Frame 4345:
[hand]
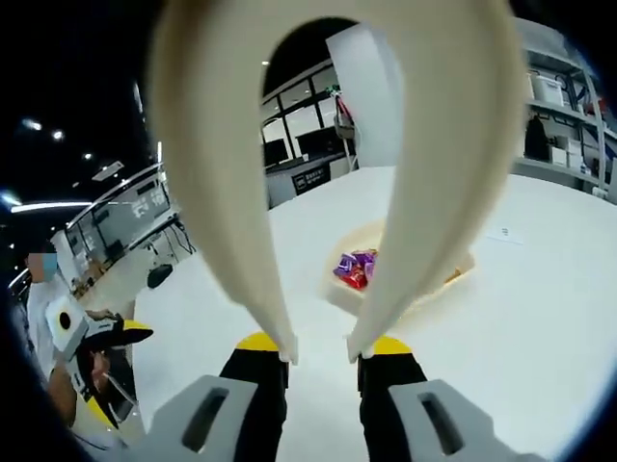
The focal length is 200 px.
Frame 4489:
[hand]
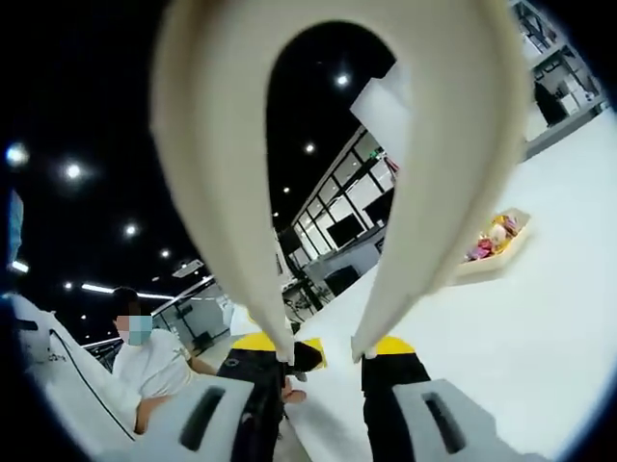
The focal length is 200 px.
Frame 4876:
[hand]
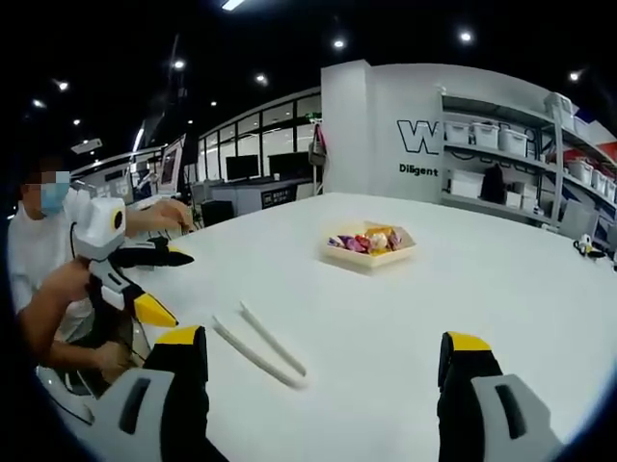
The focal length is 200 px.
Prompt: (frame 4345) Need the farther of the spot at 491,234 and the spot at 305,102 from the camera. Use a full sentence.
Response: Depth comparison of the spot at 491,234 and the spot at 305,102: the farther is the spot at 305,102.

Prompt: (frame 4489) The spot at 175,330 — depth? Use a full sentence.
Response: The distance between the lens and the spot at 175,330 is 148.6 in.

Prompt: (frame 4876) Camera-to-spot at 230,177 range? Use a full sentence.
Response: The z-distance from the camera to the spot at 230,177 is 101.6 in.

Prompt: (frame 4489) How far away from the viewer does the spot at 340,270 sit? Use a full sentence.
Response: Relative to the camera, the spot at 340,270 sits at a depth of 106.5 in.

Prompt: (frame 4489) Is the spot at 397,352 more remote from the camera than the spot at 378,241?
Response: No.

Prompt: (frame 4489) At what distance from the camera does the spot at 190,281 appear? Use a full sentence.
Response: The z-distance from the camera to the spot at 190,281 is 173.8 in.

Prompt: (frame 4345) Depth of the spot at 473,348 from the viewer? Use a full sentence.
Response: From where the picture was taken, the spot at 473,348 is about 5.4 in away.

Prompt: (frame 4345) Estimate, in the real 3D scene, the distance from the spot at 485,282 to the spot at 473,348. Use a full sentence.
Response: The direct distance between the spot at 485,282 and the spot at 473,348 works out to 4.1 in.

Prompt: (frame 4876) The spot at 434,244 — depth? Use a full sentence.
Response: The spot at 434,244 appears at a camera distance of 18.3 in.

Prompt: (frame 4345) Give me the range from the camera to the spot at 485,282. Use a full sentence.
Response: The distance from the camera to the spot at 485,282 is 7.8 in.

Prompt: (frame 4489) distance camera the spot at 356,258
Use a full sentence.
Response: The depth of the spot at 356,258 is 102.2 in.

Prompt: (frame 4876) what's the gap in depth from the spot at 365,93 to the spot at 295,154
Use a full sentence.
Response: The spot at 295,154 is more remote from the camera than the spot at 365,93 by 37.8 in.

